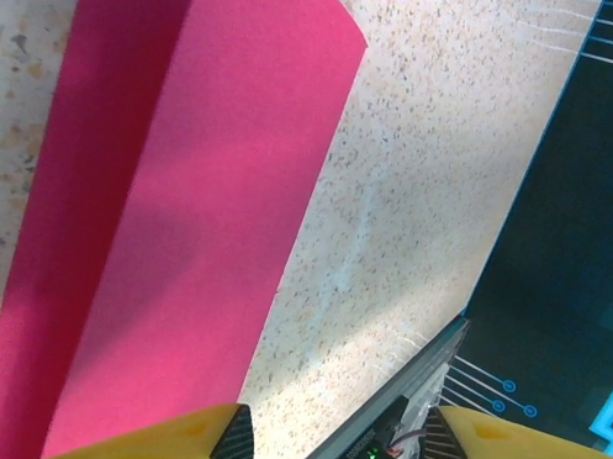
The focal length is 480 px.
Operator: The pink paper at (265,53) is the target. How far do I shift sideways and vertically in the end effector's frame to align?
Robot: left by 0.020 m / up by 0.062 m
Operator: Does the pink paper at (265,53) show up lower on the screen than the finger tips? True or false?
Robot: false
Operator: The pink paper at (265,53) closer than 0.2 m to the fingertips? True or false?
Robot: true
